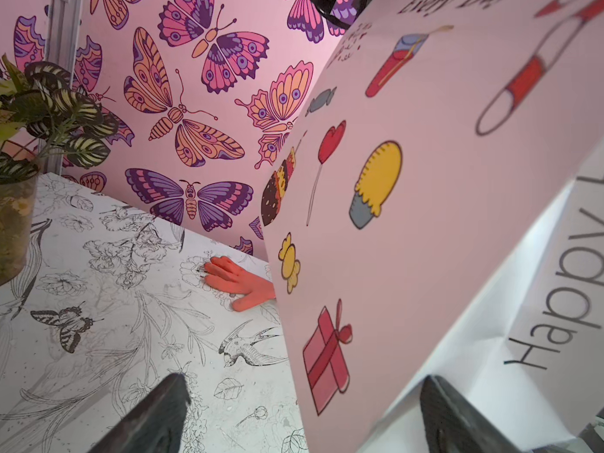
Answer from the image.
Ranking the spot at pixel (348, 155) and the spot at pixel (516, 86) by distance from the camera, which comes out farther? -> The spot at pixel (348, 155).
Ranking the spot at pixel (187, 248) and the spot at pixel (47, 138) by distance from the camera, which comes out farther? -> The spot at pixel (187, 248).
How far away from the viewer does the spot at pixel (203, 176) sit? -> 734 millimetres.
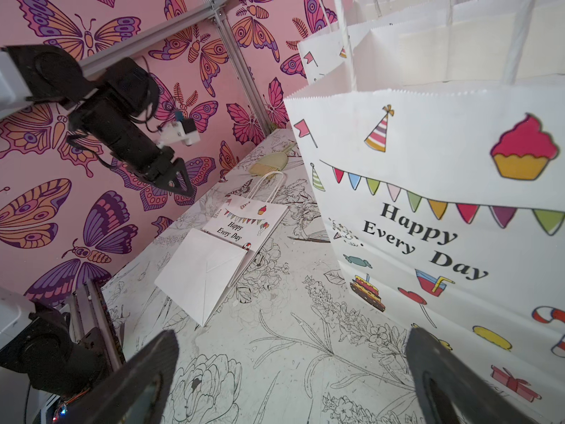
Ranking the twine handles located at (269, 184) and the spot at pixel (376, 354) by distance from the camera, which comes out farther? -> The twine handles located at (269, 184).
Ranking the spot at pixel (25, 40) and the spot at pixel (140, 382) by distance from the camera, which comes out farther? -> The spot at pixel (25, 40).
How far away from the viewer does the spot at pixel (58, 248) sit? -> 617 millimetres.
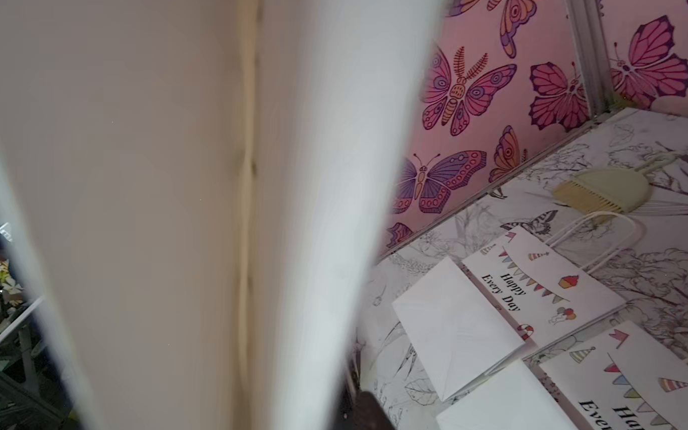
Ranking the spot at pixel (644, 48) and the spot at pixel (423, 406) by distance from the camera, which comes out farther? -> The spot at pixel (644, 48).
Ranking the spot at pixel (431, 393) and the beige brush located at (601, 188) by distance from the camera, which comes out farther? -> The beige brush located at (601, 188).
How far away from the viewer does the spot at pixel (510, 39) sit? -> 768 millimetres.
